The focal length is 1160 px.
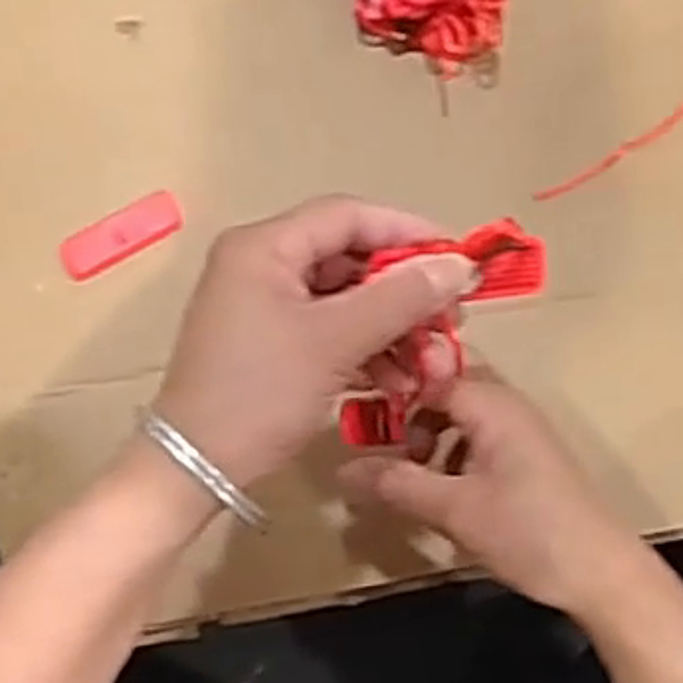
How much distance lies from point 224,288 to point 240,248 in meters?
0.016

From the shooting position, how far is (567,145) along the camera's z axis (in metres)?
0.585

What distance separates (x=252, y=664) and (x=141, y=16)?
53.7cm

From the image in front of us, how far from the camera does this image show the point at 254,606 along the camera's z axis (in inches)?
21.58

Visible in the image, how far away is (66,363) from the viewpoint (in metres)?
0.559

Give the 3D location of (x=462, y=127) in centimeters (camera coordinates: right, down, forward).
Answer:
(5.9, -10.4, 58.8)

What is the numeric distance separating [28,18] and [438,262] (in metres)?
0.319

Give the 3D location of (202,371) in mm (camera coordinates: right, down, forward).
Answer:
(-43, 9, 359)

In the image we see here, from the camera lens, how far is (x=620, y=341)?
1.866 ft

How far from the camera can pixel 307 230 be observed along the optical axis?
38.2 cm

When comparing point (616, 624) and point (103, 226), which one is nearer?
point (616, 624)

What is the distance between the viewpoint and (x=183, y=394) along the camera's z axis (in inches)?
14.19

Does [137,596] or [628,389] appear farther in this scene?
[628,389]

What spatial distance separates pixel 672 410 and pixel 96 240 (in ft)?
0.955

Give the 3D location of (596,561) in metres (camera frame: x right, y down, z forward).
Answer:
(0.094, 0.081, 0.426)

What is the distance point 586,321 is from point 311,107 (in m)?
0.170

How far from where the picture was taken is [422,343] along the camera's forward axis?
404 mm

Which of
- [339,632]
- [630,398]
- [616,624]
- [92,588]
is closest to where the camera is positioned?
[92,588]

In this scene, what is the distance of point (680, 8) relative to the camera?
23.68 inches

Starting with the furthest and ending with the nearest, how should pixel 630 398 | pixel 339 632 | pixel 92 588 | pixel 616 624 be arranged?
pixel 339 632 → pixel 630 398 → pixel 616 624 → pixel 92 588

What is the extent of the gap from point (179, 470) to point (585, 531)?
0.164 metres

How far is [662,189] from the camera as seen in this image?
0.581 meters

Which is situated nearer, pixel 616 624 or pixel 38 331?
pixel 616 624
